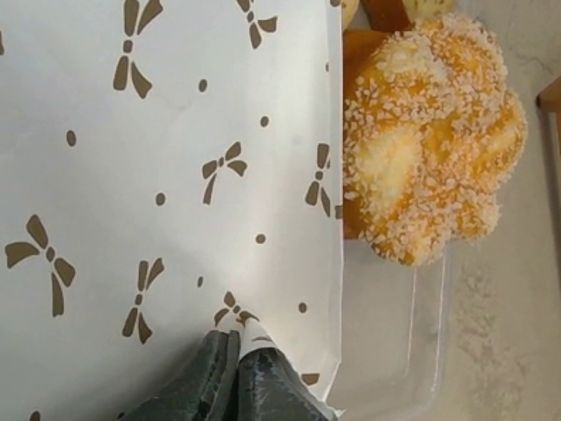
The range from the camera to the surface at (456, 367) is 18.2 inches.
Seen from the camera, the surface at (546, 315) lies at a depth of 22.0 inches.
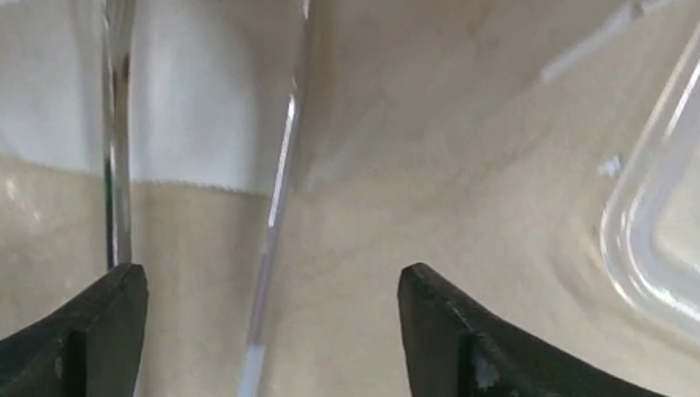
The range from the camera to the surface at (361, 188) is 8.8 inches.
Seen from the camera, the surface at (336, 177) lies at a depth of 8.8 inches.
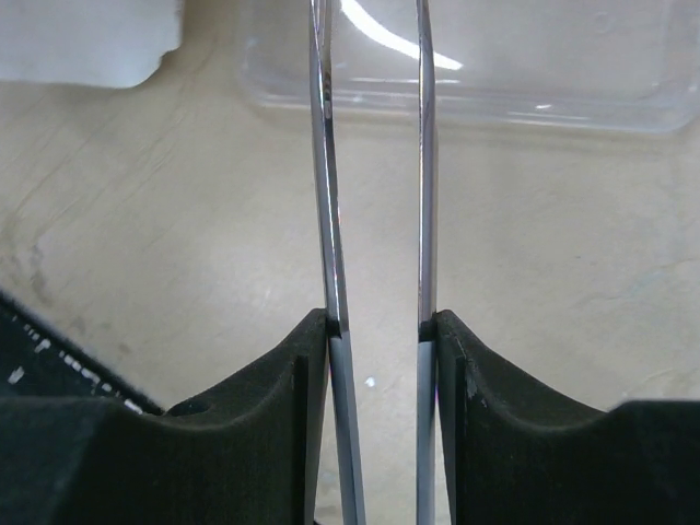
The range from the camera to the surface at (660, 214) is 9.4 inches.
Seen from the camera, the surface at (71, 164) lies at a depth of 12.4 inches.
